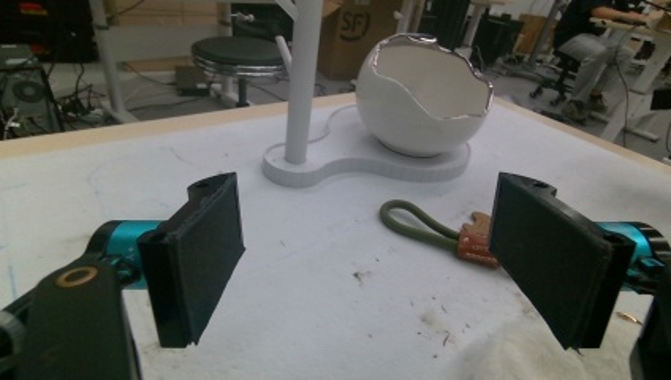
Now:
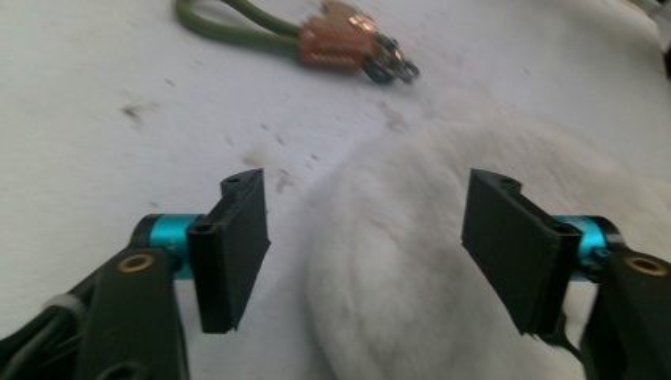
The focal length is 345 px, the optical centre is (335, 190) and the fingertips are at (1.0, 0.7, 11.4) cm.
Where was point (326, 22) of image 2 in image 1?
[475, 229]
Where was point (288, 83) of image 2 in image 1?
[449, 270]
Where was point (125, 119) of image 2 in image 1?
[354, 279]
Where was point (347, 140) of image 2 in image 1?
[491, 317]
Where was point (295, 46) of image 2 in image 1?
[455, 245]
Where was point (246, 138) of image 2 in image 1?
[422, 304]
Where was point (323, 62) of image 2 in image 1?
[474, 259]
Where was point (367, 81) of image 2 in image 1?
[506, 275]
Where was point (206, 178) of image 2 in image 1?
[398, 325]
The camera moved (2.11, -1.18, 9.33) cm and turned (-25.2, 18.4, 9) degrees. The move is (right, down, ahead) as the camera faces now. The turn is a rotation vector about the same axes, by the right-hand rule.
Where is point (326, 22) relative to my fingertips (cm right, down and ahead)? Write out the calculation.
Match in image 1: (475, 229)
Lens distortion: small
Corrected for the turn = (475, 229) rotated by (25.2, -18.4, -9) degrees = (353, 61)
Disparity in y = 61 − 22 = 39 px
Pixels from centre = 61 − 190 = -129 px
Depth = (focal length × move down − pixels from centre × move ahead) ÷ disparity = (345 × (-1.18) − (-129) × 9.33) ÷ 39 = (-407.1 − (-1203.57)) ÷ 39 = 796.47 ÷ 39 = 20.4 cm
Right of the camera = (x − centre x) × depth ÷ focal length = (326 − 335) × 20.4 ÷ 345 = -0.5 cm
Down from the camera = (y − centre y) × depth ÷ focal length = (22 − 190) × 20.4 ÷ 345 = -9.9 cm
Offset = (right, down, depth) − fingertips = (-0.5, -9.9, 20.4) − (1.0, 0.7, 11.4) = (-1.5, -10.6, 9.0) cm
Between the fingers? no
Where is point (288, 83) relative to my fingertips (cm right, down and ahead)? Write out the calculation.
Match in image 1: (449, 270)
Lens distortion: small
Corrected for the turn = (449, 270) rotated by (25.2, -18.4, -9) degrees = (332, 105)
Disparity in x = 332 − 288 = 44 px
Pixels from centre = 332 − 335 = -3 px
Depth = (focal length × move right − pixels from centre × move ahead) ÷ disparity = (345 × 2.11 − (-3) × 9.33) ÷ 44 = (727.95 − (-27.99)) ÷ 44 = 755.94 ÷ 44 = 17.2 cm
Right of the camera = (x − centre x) × depth ÷ focal length = (288 − 335) × 17.2 ÷ 345 = -2.3 cm
Down from the camera = (y − centre y) × depth ÷ focal length = (83 − 190) × 17.2 ÷ 345 = -5.3 cm
Offset = (right, down, depth) − fingertips = (-2.3, -5.3, 17.2) − (1.0, 0.7, 11.4) = (-3.3, -6.0, 5.8) cm
Between the fingers? no
